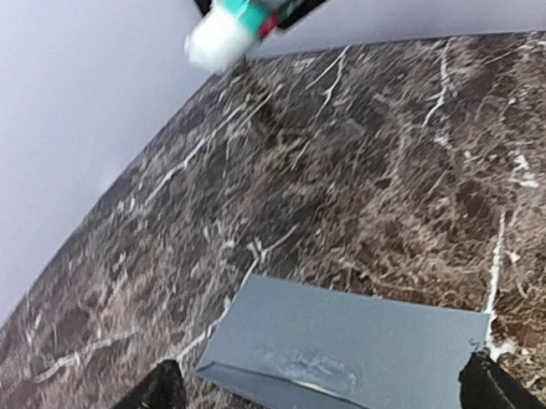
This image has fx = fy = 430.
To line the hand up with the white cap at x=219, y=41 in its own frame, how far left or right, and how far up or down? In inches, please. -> Move 1.5 in left and 2.5 in up.
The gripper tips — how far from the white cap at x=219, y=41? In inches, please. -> It measures 4.6 in.
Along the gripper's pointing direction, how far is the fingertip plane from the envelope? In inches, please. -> Roughly 5.0 in.
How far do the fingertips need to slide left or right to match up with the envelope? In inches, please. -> Just about 1.2 in right.
